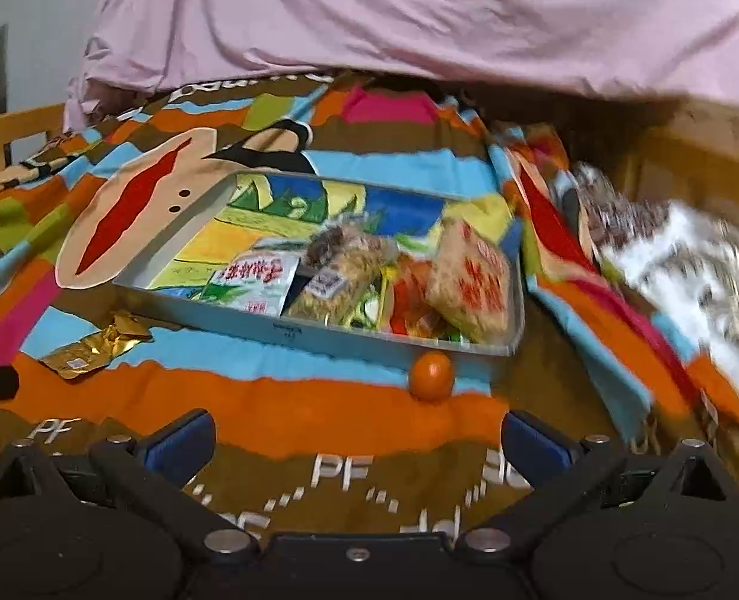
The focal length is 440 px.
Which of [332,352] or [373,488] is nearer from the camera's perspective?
[373,488]

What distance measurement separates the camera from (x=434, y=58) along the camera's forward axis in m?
0.628

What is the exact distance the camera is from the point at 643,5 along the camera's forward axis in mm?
477

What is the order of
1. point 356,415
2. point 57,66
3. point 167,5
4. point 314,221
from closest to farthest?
point 356,415
point 314,221
point 167,5
point 57,66

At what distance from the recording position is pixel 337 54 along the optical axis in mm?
672

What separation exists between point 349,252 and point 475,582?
372 mm

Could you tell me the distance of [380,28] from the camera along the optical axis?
64.3cm

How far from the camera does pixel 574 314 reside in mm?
316

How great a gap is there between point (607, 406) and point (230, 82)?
76.7 cm

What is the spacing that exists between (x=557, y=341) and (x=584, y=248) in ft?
0.562

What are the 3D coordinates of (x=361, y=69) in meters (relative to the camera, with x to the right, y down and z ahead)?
(-0.011, -0.382, 0.666)

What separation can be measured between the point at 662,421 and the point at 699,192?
42.8 cm

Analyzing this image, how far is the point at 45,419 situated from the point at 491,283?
0.353 meters

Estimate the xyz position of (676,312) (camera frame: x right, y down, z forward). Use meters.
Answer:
(0.255, 0.009, 0.305)

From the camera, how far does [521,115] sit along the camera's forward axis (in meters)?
0.747

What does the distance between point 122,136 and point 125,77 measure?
9.79 inches

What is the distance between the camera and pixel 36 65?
99.7 centimetres

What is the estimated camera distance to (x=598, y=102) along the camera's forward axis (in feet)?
2.334

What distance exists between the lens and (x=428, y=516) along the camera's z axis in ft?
0.639

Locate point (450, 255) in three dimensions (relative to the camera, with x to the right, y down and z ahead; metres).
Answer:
(0.063, -0.035, 0.341)

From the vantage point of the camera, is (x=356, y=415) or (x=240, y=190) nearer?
(x=356, y=415)

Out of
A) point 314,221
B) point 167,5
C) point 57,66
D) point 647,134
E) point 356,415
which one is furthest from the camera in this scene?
point 57,66

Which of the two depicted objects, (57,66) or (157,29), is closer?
(157,29)
